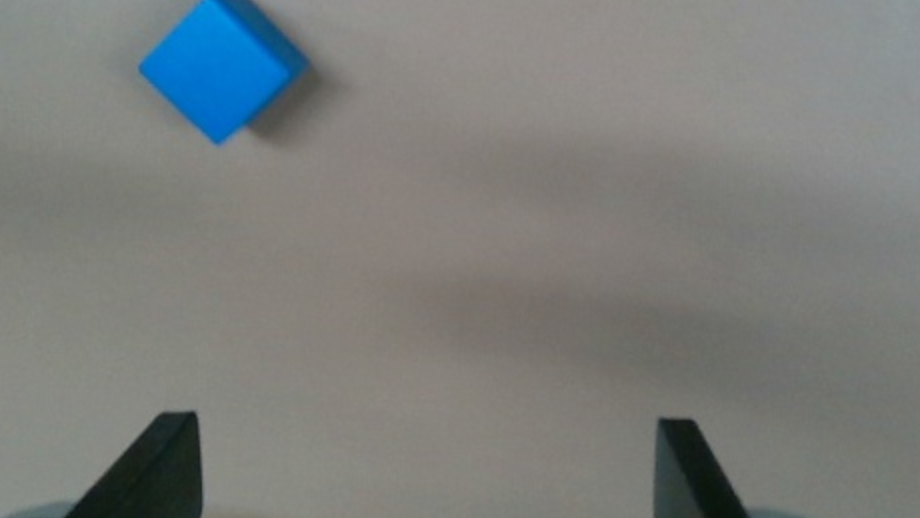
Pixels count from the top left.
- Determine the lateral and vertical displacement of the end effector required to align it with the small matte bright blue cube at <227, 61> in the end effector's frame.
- left 0.103 metres, up 0.080 metres
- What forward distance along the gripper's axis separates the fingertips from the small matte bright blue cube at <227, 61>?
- ~0.191 metres
